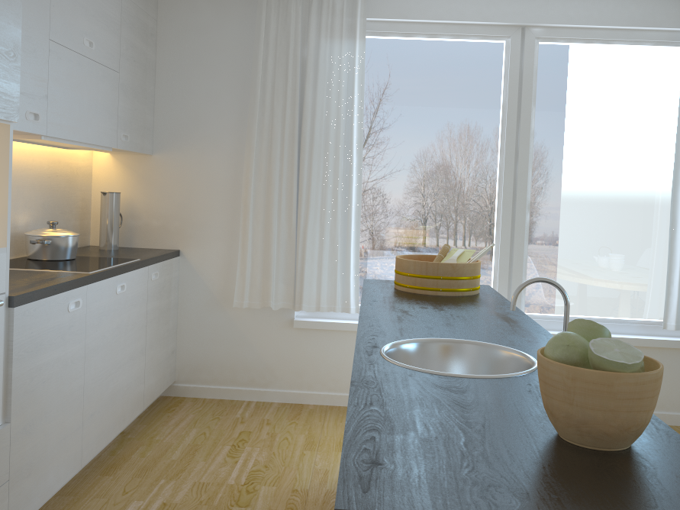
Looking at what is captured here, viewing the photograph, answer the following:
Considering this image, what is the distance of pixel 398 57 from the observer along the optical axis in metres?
4.27

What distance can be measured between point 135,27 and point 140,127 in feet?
1.90

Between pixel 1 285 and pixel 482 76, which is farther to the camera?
pixel 482 76

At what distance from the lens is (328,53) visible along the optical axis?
413 centimetres

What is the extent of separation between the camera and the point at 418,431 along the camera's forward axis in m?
1.19

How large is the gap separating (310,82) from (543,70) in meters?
1.48

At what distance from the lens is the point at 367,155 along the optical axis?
4.33 m

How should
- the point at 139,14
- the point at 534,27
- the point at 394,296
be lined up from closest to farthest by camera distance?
the point at 394,296 → the point at 139,14 → the point at 534,27

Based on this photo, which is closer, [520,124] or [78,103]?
[78,103]

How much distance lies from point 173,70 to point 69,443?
7.83 feet

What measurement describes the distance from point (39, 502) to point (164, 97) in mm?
2535

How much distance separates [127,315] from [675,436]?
282cm

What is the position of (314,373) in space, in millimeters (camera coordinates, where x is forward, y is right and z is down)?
(4381, -166, 758)

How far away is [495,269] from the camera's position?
171 inches

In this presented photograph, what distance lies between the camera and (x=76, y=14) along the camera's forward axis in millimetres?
3117

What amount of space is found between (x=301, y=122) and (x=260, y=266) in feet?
3.09

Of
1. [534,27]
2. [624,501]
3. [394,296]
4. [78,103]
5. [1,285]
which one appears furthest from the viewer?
[534,27]

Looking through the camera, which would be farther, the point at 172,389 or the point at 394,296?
the point at 172,389

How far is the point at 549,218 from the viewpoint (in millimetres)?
4309

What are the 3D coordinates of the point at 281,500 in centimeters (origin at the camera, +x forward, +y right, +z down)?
(303, -25, 107)

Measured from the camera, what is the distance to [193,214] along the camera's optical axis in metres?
4.33

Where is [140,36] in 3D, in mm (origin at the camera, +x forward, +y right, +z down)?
(3962, -1186, -1302)

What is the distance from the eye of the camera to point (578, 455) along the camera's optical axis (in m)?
1.11
